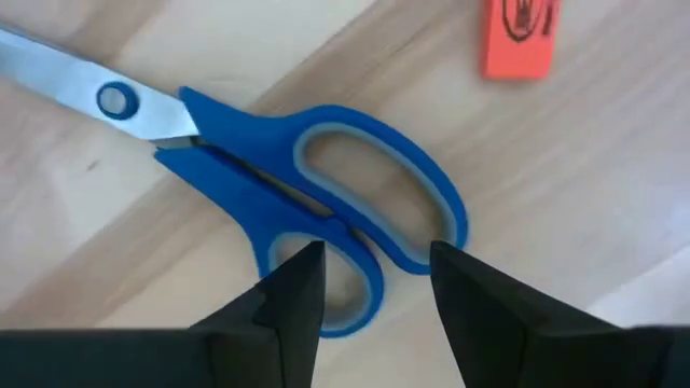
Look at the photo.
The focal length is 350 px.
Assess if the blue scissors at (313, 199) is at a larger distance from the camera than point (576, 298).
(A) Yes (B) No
B
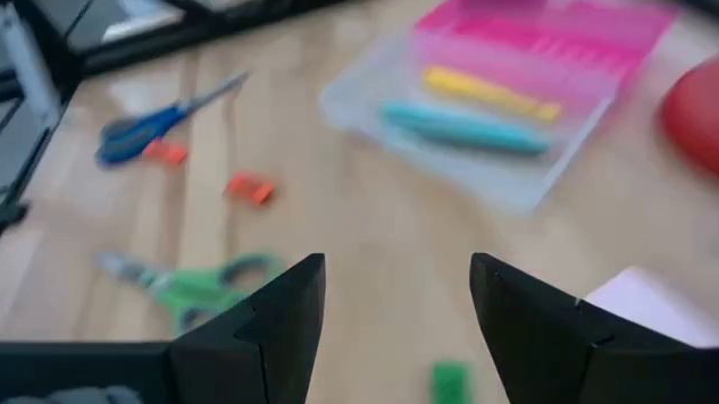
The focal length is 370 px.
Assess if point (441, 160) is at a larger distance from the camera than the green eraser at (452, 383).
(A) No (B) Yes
B
